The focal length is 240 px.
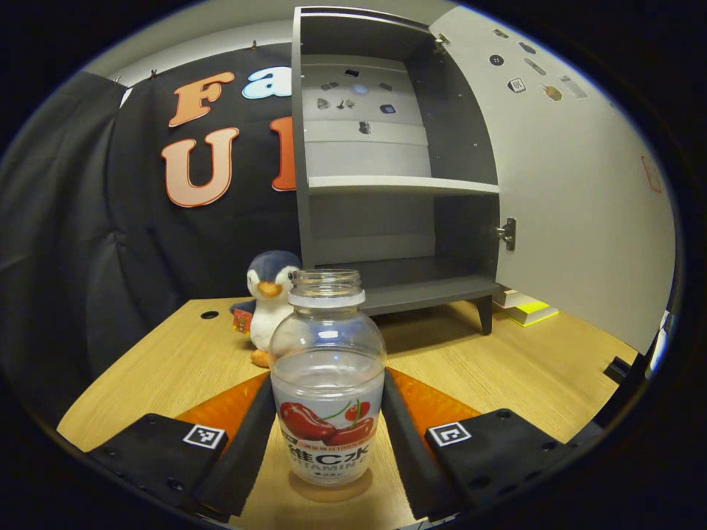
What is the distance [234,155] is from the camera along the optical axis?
660 millimetres

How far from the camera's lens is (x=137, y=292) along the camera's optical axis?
636 mm

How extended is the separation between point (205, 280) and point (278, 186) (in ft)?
1.526

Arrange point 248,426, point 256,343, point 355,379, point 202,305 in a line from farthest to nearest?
point 202,305 > point 256,343 > point 355,379 > point 248,426

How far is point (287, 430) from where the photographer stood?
100mm

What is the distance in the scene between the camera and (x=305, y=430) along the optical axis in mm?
93

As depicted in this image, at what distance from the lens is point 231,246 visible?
2.421ft

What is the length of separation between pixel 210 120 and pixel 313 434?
3.320 feet

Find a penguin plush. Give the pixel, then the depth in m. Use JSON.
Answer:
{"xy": [267, 302], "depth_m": 0.393}

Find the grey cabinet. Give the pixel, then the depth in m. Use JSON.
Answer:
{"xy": [393, 184], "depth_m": 0.318}

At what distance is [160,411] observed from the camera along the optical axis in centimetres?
20.9

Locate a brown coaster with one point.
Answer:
[331, 495]

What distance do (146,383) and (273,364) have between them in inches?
16.73

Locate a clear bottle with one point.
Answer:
(328,383)

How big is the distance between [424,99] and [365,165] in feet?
1.091

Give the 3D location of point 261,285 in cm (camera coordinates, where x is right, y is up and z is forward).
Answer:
(-15.0, -3.9, 36.9)

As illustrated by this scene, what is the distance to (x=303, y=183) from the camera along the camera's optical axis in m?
0.294

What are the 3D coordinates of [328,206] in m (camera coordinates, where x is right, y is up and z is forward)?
(-0.062, 0.167, 0.579)

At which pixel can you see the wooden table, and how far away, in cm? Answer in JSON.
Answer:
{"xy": [187, 369], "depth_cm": 34.5}

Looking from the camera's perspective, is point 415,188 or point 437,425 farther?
point 415,188

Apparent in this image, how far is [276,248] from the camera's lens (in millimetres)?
767

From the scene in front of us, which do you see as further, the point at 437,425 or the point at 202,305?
the point at 202,305
